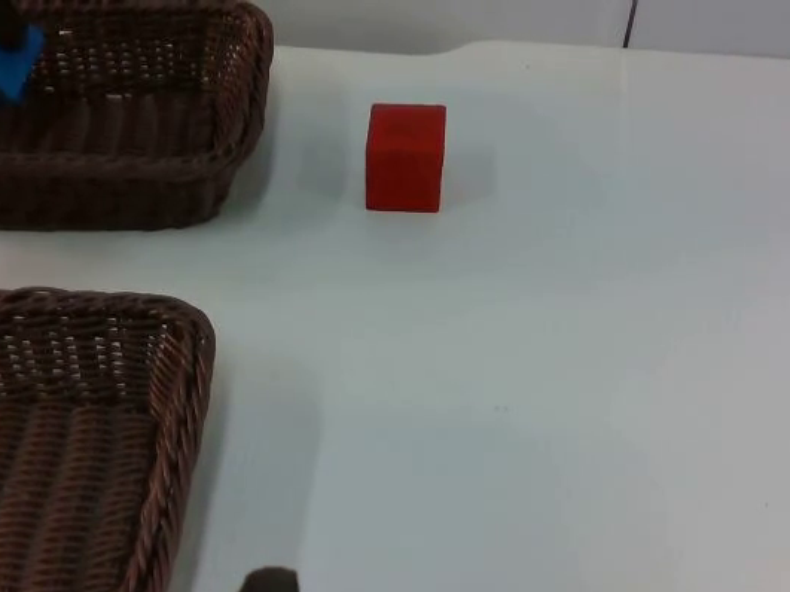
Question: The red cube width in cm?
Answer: 4.8

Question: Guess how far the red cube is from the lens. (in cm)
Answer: 57.0

